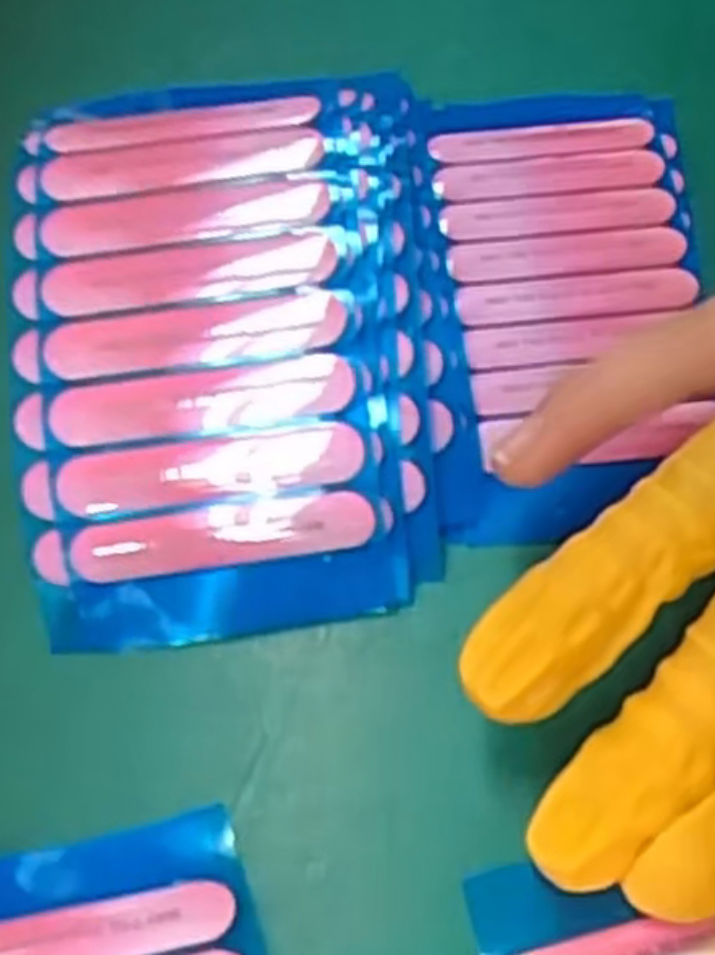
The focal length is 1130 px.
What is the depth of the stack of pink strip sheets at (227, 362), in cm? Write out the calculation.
Endpoints: (227, 87), (227, 640)
Physical span ≈ 9.9 cm
Span in the image = 640 - 87 = 553 px
Distance = focal length · physical span / span in the image = 1130 · 9.9 / 553 = 20.2 cm
